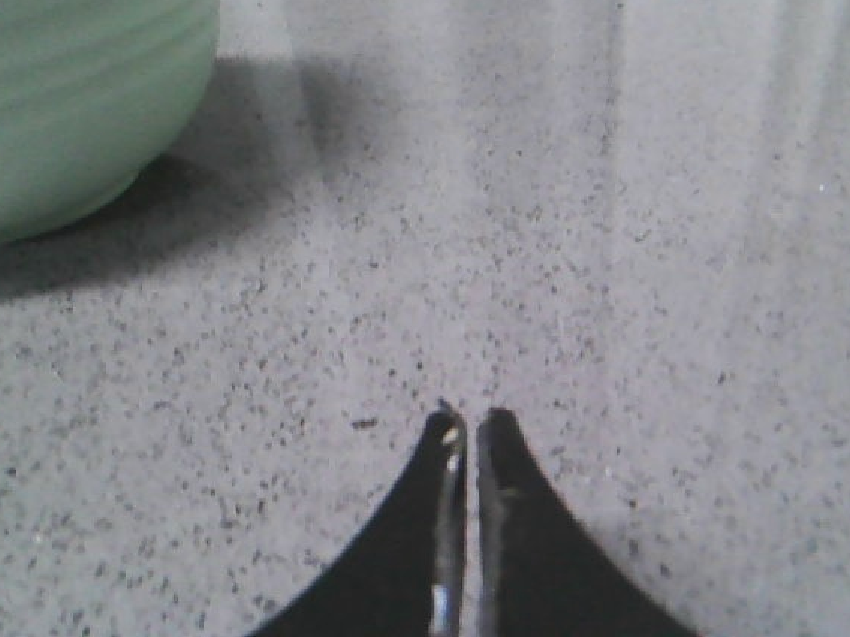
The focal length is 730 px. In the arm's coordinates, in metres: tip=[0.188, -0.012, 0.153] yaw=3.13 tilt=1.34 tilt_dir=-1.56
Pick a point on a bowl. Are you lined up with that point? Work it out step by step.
Bowl: at (102, 8)
Spot straight below the gripper: (490, 603)
Offset right in the image ≈ -0.092 m
Offset up in the image ≈ 0.128 m
Image right, in the arm's axes = (cos(yaw), sin(yaw)) = (cos(3.13), sin(3.13)) = (-1.000, 0.012)
Image up, in the arm's axes = (-sin(yaw), cos(yaw)) = (-0.012, -1.000)
Move = offset right × image right + offset up × image up = -0.092 × (-1.000, 0.012) + 0.128 × (-0.012, -1.000) = (0.090, -0.129) m
Goal = tip + move = (0.188, -0.012) + (0.090, -0.129) = (0.278, -0.141) m
Distance to move = √(0.090² + (-0.129)²) = 0.157 m
Lined up (within 0.02 m)? 0.157 ≥ 0.02, so no
